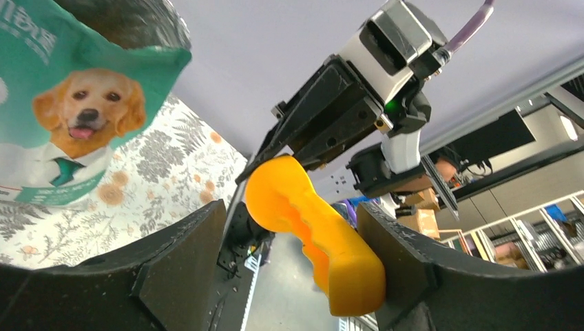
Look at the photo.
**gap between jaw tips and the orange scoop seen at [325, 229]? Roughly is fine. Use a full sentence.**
The Euclidean distance from the gripper fingertips to the orange scoop seen at [325, 229] is 0.03 m.

